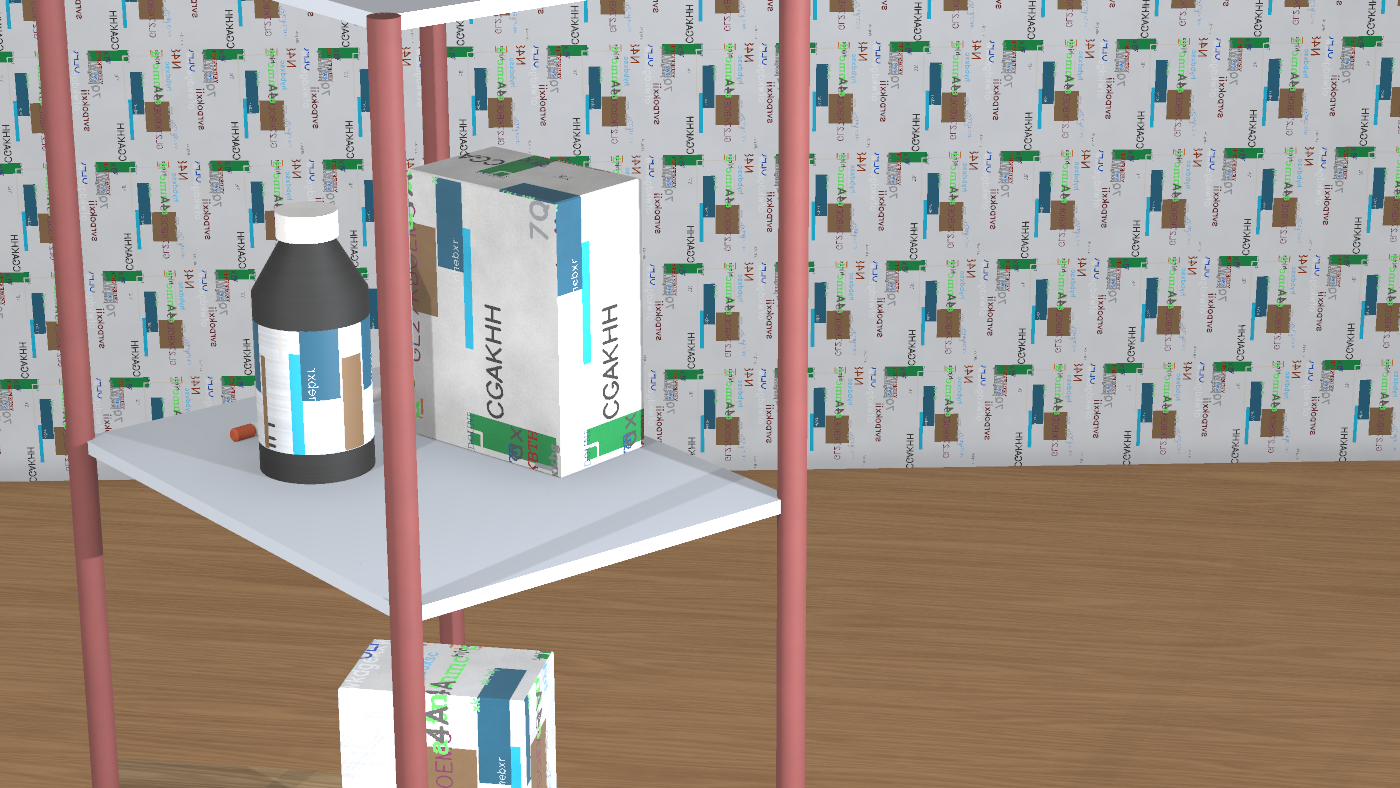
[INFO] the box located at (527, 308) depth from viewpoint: 1.5 m.
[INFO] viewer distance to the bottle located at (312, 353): 1.5 m.
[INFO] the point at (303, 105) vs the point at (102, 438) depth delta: 2.7 m.
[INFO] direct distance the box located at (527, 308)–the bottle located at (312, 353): 0.1 m.
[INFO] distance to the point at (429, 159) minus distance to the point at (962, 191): -2.7 m.
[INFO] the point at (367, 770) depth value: 1.6 m.
